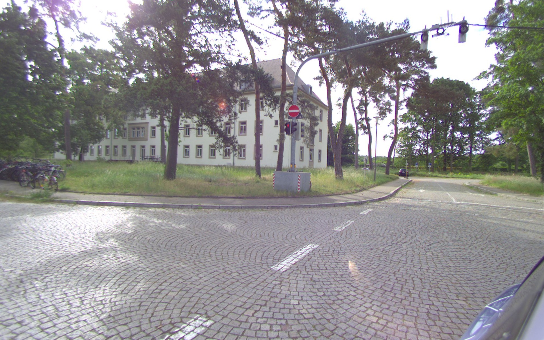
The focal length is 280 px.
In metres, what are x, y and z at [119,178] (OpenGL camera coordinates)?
(-7.11, -0.55, -13.48)

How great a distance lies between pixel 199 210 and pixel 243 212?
1392 mm

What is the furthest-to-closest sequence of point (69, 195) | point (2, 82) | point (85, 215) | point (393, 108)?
1. point (393, 108)
2. point (2, 82)
3. point (69, 195)
4. point (85, 215)

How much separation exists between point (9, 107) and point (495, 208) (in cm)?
2950

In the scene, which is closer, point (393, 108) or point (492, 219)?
point (492, 219)

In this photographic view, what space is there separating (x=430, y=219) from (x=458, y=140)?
87.6 metres

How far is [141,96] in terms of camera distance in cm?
1017

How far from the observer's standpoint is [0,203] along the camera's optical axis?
9.07 meters

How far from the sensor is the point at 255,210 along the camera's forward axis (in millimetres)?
9174

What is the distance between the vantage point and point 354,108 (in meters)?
32.1

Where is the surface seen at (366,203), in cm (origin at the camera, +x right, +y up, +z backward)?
(426, -154, -1221)

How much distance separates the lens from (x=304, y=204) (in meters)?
10.7

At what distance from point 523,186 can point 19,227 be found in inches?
1127

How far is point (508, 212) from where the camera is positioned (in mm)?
10068

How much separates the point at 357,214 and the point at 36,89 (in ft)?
71.4

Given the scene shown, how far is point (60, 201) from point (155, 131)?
151 ft

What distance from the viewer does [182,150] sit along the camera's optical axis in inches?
1947

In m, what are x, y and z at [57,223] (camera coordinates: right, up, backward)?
(-4.74, -1.23, -6.32)

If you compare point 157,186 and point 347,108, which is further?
point 347,108

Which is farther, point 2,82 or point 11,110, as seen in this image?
point 11,110

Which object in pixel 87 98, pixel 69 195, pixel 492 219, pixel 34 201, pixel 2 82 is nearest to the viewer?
pixel 492 219

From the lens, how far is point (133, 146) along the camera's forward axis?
57805 mm

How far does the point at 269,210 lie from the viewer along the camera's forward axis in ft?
30.5
